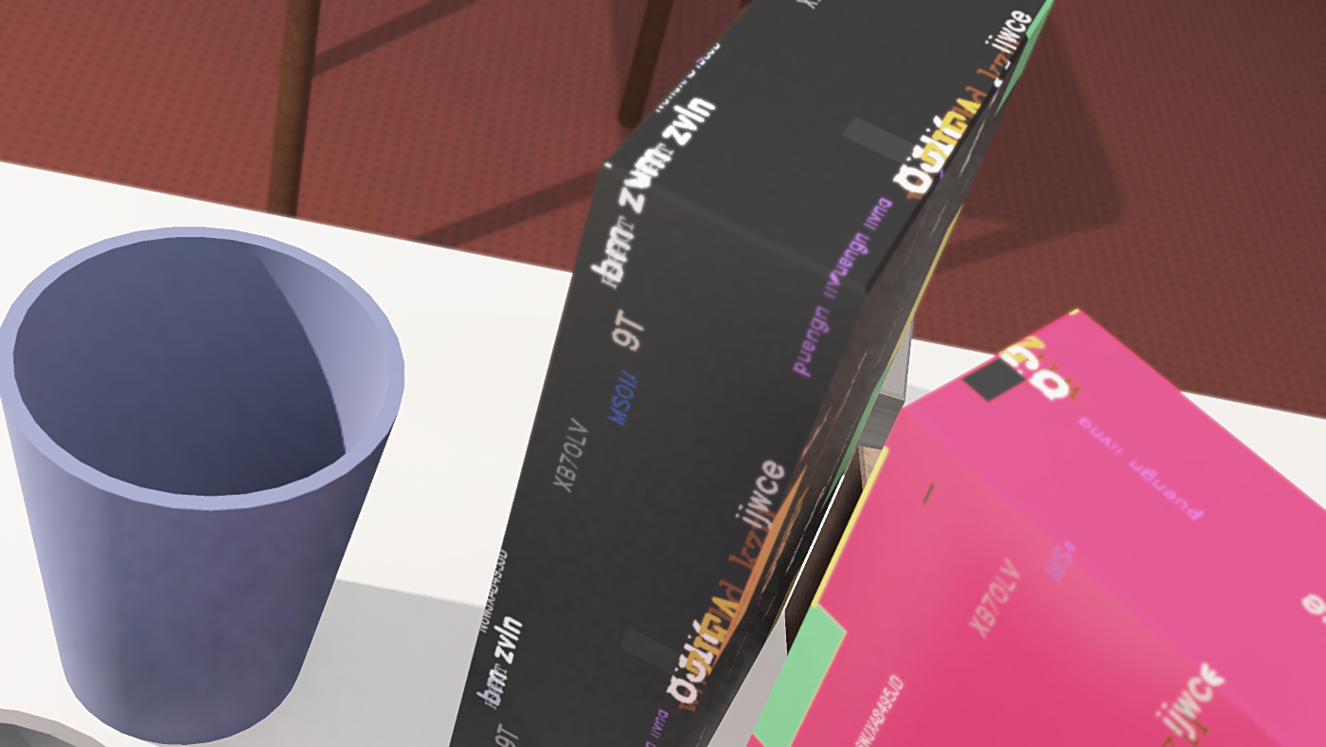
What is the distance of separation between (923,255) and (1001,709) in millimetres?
95

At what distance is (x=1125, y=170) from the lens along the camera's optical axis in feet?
7.462

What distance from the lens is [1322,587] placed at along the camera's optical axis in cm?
21.3

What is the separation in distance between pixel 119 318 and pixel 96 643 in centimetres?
6.1

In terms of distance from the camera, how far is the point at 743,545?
10.61 inches

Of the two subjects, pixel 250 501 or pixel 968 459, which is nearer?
pixel 968 459

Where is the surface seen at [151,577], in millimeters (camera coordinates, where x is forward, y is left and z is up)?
(312, 89, -35)

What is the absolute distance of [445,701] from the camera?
0.382 metres

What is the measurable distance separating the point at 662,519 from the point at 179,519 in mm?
83

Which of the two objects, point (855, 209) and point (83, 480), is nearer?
point (855, 209)

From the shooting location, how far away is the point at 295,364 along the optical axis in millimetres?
356

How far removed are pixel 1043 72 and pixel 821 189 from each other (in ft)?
7.337

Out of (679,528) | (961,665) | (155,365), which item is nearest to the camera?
(961,665)

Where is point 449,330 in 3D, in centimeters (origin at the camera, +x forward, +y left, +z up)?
(46.3, 5.5, 1.1)

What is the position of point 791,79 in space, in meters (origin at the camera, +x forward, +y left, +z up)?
(0.264, -0.019, 0.043)

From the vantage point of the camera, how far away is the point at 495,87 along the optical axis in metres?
2.091

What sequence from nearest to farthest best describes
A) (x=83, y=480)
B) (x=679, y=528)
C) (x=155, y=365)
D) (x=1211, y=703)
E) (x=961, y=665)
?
(x=1211, y=703)
(x=961, y=665)
(x=679, y=528)
(x=83, y=480)
(x=155, y=365)

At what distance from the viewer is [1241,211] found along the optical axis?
2.267m

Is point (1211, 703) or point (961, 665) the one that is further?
point (961, 665)

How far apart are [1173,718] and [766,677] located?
0.206 m

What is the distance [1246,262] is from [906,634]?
207.9cm

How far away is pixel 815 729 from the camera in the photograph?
0.256m

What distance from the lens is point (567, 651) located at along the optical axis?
0.992ft
